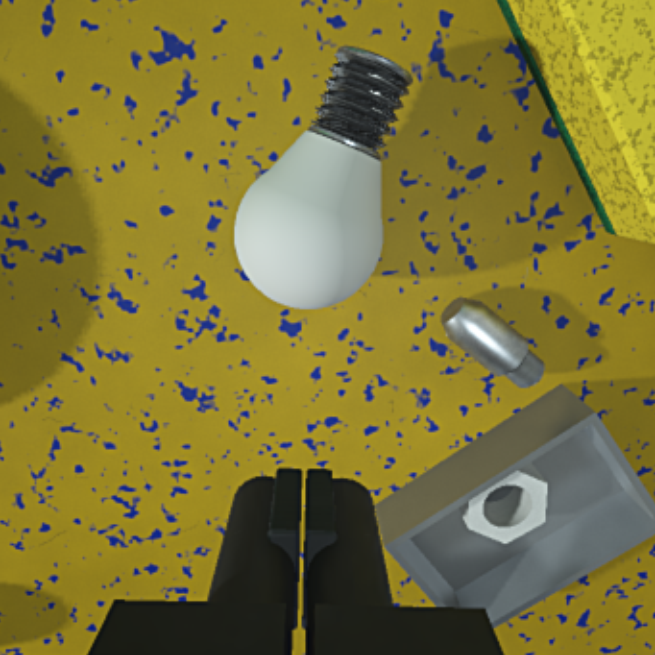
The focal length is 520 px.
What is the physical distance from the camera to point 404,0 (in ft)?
0.576

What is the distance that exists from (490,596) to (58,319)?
21.9cm

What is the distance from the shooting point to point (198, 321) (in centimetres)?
20.5

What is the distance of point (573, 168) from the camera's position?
0.196 metres

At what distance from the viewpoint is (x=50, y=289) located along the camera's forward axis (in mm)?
198

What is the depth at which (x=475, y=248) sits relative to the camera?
203 millimetres

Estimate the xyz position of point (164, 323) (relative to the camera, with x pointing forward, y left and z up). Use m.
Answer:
(0.205, 0.065, 0.002)

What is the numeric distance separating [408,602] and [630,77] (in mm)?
234

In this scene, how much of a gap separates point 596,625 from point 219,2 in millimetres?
321

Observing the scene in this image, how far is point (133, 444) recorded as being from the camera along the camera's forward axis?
0.220m

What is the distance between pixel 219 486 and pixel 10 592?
0.113m

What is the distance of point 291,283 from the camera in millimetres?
157

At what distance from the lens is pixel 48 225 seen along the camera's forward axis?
0.191m

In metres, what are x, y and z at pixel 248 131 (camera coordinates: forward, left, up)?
(0.185, 0.029, 0.070)

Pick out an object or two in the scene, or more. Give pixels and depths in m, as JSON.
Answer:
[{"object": "tray", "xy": [546, 552], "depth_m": 0.237}, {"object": "nut", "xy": [509, 508], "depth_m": 0.229}, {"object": "plug", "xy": [492, 342], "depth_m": 0.195}, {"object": "bulb", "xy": [325, 191], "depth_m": 0.151}]
